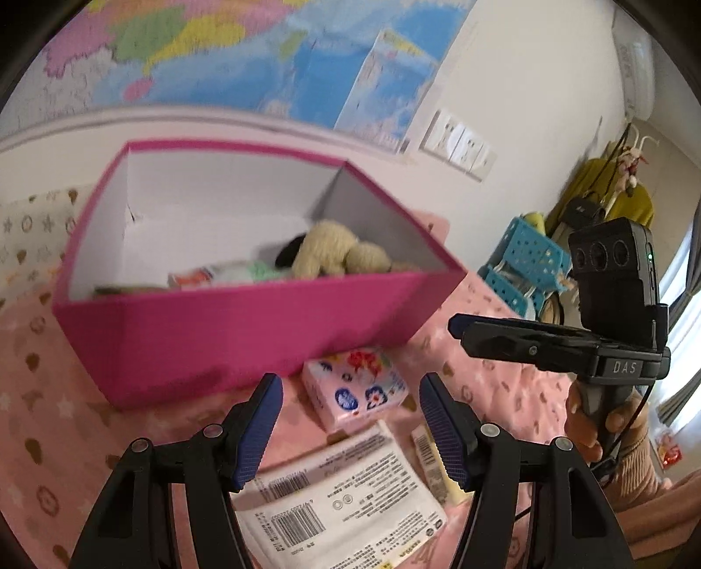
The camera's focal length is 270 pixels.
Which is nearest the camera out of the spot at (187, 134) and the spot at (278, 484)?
spot at (278, 484)
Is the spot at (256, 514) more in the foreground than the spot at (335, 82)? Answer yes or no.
Yes.
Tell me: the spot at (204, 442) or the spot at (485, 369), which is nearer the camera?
spot at (204, 442)
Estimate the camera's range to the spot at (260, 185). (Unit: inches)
11.7
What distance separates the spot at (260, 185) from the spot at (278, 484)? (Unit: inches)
12.3
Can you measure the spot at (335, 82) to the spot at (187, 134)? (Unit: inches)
7.7
